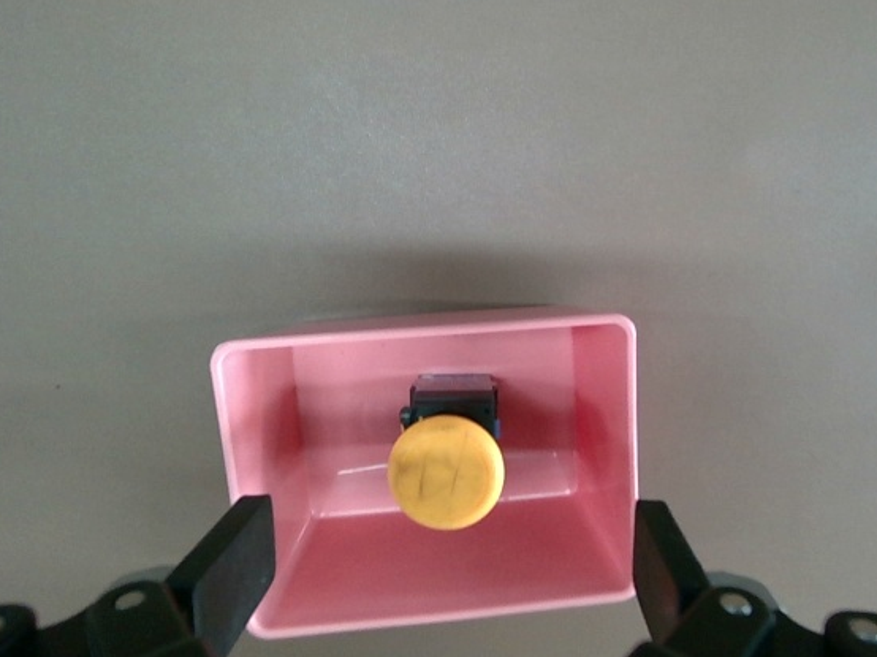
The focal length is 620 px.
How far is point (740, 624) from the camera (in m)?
0.099
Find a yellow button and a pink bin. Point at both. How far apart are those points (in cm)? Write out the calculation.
Yellow button: pixel (444, 470), depth ≈ 20.1 cm
Pink bin: pixel (311, 396), depth ≈ 27.6 cm
Gap across the image ≈ 6.8 cm
Depth gap = 27.6 - 20.1 = 7.5 cm
Straight-line distance = sqrt(gap across the image^2 + depth gap^2) = sqrt(6.8^2 + 7.5^2) = 10.1 cm
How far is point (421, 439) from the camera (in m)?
0.201
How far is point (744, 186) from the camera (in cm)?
28.4
